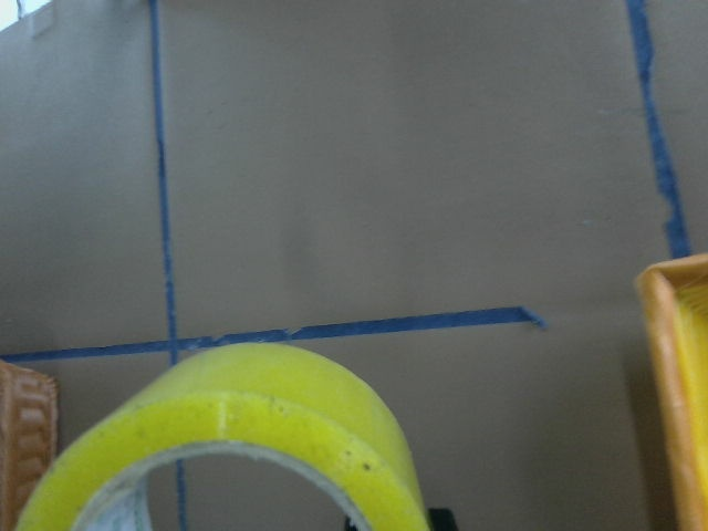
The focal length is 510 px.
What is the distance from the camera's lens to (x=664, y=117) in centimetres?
29.8

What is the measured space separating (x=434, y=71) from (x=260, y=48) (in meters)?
0.165

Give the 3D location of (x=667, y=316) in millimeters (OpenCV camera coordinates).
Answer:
(141, 24, 231)

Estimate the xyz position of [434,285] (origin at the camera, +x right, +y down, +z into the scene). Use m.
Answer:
(0.055, 0.015, 0.355)

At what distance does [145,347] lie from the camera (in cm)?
48.0

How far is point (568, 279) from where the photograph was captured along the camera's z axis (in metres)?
0.316

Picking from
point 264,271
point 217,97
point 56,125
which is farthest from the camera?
point 56,125

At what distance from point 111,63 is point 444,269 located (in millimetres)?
422

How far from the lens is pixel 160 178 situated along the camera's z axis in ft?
1.598

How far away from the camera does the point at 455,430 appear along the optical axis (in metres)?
0.341

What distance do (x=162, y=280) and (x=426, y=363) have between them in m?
0.266

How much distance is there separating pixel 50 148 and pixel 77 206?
0.088m

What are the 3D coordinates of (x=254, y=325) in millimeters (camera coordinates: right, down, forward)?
(-83, 51, 423)

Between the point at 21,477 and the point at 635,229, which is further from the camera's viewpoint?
the point at 21,477

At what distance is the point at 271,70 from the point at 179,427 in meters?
0.387

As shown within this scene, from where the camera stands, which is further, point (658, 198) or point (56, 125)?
point (56, 125)

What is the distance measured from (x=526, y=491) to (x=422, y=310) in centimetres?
13.1

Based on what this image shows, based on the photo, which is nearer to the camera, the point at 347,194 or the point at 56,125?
the point at 347,194

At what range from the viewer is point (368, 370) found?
1.224ft

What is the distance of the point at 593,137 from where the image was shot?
31.5 cm

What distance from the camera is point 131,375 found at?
0.487 m

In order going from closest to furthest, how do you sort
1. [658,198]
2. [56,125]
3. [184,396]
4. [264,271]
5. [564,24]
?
[184,396]
[658,198]
[564,24]
[264,271]
[56,125]

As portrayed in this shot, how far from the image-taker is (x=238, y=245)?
0.438 meters
